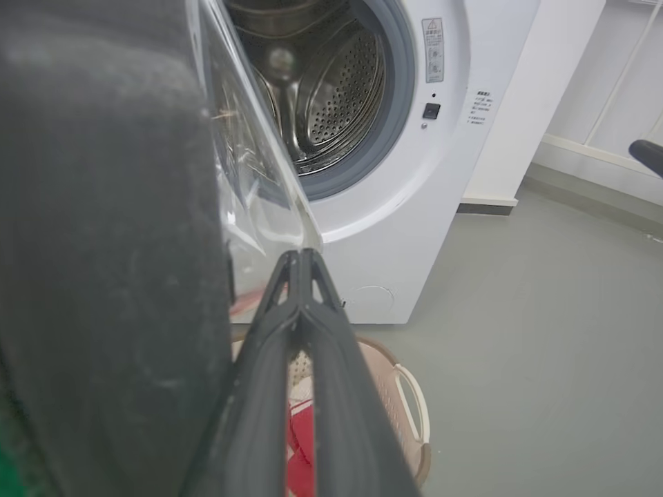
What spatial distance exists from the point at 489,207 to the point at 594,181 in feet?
2.49

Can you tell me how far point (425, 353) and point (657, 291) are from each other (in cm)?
89.4

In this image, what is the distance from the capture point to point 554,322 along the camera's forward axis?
917 millimetres

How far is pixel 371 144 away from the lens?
53.9 cm

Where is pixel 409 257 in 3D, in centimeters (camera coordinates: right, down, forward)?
(14.6, 1.8, 66.2)

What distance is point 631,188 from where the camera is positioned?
5.302 feet

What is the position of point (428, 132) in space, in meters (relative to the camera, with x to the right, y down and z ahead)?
(0.150, -0.181, 0.537)

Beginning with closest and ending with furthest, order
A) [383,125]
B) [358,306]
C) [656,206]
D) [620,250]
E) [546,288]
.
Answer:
[383,125], [358,306], [546,288], [620,250], [656,206]

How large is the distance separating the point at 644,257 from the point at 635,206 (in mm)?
475

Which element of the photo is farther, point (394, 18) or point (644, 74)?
point (644, 74)

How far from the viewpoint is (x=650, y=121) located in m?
1.48

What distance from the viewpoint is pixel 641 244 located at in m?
1.37

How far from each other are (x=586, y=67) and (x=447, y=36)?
1.54 metres

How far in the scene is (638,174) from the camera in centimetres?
156.7

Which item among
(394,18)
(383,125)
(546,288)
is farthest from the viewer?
(546,288)

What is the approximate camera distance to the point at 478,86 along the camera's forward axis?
487mm

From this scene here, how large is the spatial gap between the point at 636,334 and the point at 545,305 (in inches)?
9.10

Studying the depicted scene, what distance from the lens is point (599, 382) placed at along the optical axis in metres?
0.78

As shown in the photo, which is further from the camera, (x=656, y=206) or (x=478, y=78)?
(x=656, y=206)

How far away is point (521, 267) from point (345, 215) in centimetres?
77.0

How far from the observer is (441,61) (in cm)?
47.6

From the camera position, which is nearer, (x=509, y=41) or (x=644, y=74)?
(x=509, y=41)

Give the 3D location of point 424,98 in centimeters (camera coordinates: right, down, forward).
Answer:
(13.6, -22.2, 50.5)
